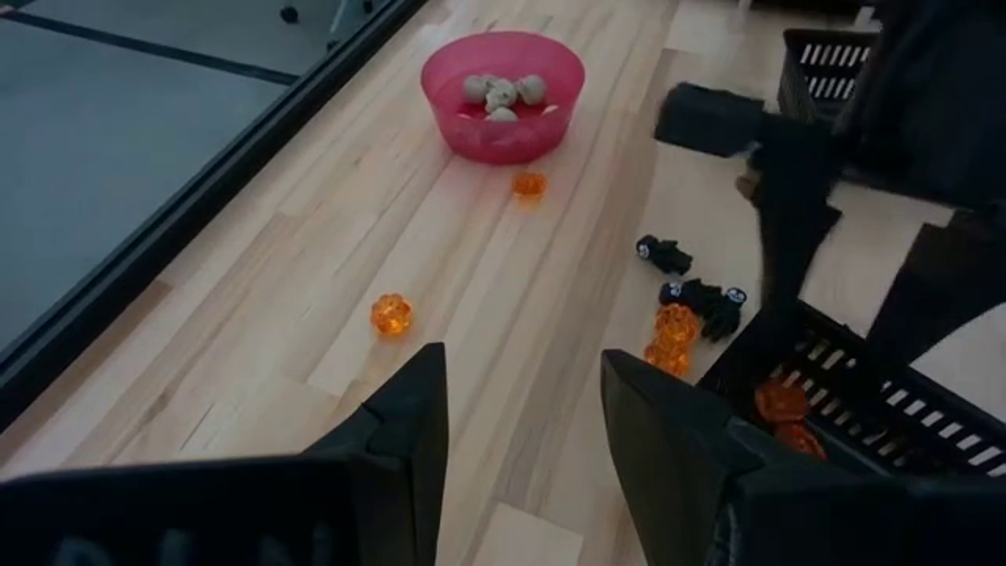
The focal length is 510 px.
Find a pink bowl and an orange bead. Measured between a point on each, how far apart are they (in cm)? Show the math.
Pink bowl: pixel (511, 55), depth ≈ 40.3 cm
Orange bead: pixel (393, 308), depth ≈ 28.8 cm
Difference in the image plane ≈ 20.7 cm
Depth difference = 40.3 - 28.8 = 11.5 cm
Total distance = √(difference in the image plane² + depth difference²) = √(20.7² + 11.5²) = 23.7 cm
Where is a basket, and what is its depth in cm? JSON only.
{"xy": [896, 426], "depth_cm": 22.4}
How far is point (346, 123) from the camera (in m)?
0.409
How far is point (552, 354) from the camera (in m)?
0.281
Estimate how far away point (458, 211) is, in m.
0.347
